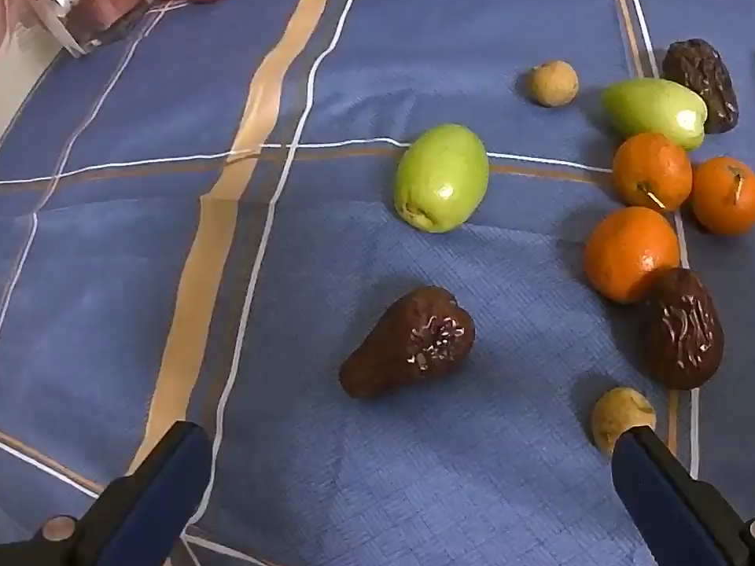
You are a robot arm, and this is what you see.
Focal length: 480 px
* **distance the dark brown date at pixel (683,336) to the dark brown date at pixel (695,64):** 150 millimetres
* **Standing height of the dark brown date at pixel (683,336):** 33 millimetres
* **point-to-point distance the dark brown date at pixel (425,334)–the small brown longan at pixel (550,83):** 144 millimetres
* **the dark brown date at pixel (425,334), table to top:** 26 millimetres
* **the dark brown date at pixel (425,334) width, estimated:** 29 millimetres
